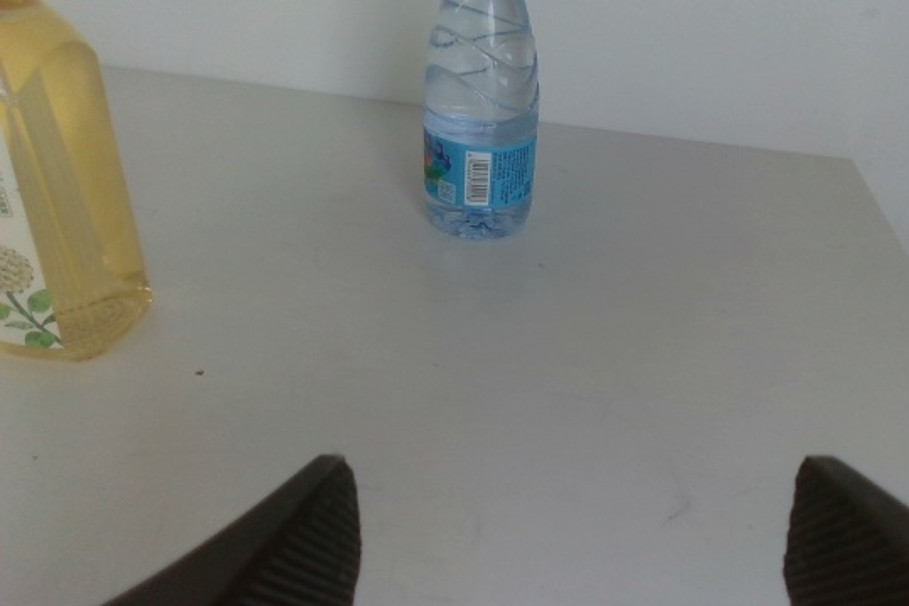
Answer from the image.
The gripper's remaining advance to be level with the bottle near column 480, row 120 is 309 mm.
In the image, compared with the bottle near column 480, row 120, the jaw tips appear lower.
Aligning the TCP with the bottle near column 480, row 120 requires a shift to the left.
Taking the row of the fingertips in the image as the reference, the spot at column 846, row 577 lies below it.
